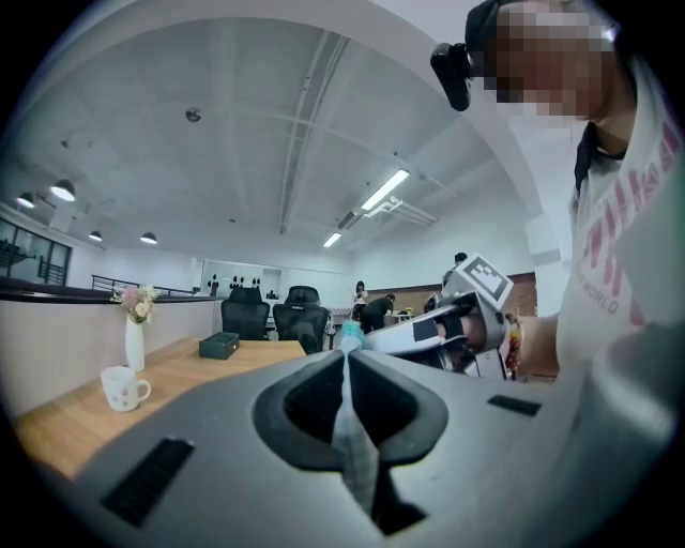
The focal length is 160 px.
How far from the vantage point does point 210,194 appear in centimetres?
334.5

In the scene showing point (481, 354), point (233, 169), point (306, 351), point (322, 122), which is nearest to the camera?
point (481, 354)

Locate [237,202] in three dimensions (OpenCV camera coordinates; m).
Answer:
(-2.939, -1.908, 3.789)

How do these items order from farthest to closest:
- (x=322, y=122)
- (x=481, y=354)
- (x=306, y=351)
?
(x=322, y=122)
(x=306, y=351)
(x=481, y=354)

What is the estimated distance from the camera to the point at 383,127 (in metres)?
1.837

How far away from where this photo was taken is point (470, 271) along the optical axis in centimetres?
15.4

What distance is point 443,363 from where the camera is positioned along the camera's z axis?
145mm

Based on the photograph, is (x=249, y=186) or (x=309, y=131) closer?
(x=309, y=131)

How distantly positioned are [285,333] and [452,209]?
3.542 metres

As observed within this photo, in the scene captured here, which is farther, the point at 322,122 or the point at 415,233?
the point at 415,233

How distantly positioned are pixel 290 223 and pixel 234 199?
1693mm

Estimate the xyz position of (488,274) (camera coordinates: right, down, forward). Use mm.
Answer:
(170, 3, 152)

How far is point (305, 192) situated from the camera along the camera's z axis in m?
3.448

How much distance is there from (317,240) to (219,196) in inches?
129.43

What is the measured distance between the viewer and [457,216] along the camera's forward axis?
266.3 centimetres

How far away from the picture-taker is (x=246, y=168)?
272.0 centimetres

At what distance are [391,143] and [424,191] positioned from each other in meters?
1.205

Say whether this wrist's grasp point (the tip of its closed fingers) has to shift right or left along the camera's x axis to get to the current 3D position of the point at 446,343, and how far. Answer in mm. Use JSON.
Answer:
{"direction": "right", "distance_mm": 91}

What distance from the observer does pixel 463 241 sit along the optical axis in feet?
8.367

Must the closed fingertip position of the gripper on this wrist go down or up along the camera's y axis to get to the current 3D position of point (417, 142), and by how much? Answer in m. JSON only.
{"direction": "up", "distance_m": 2.022}

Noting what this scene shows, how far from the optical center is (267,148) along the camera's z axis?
2.288 metres

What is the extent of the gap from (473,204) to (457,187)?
0.482 m

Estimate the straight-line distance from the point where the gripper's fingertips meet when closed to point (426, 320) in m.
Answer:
0.076

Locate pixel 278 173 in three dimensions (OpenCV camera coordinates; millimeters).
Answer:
(-1345, -2037, 2924)

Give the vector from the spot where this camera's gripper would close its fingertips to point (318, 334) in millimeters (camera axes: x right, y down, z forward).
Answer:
(-233, 506, 1266)

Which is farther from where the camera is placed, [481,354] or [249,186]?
[249,186]

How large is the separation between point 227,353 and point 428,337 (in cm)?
87.9
